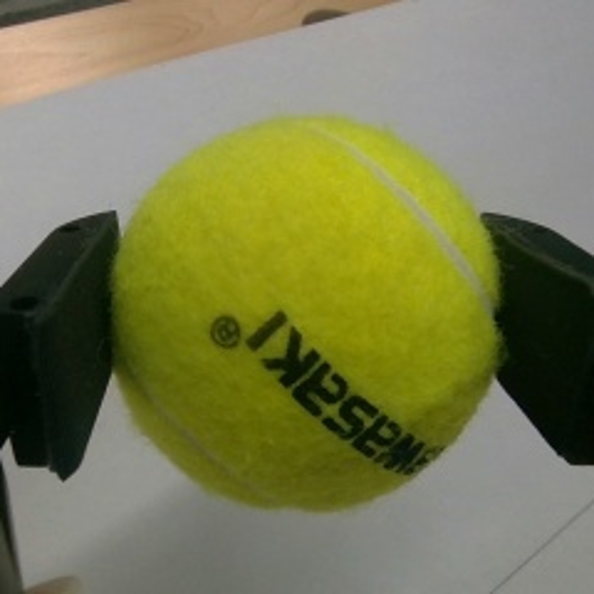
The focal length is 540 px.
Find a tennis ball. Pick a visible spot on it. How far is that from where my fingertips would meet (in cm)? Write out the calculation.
Where the fingertips would meet: pixel (285, 273), depth ≈ 10.8 cm
Tennis ball: pixel (308, 268), depth ≈ 8.0 cm
Ahead = object depth − fingertip depth = 8.0 − 10.8 = -2.8 cm
Right of the fingertips ≈ 0.2 cm
Down from the fingertips ≈ 0.0 cm
Distance = √(ahead² + right² + down²) = √((-2.8)² + 0.2² + 0.0²) = 2.8 cm
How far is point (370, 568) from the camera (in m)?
0.177
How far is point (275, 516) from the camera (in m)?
0.182
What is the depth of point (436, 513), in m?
0.190
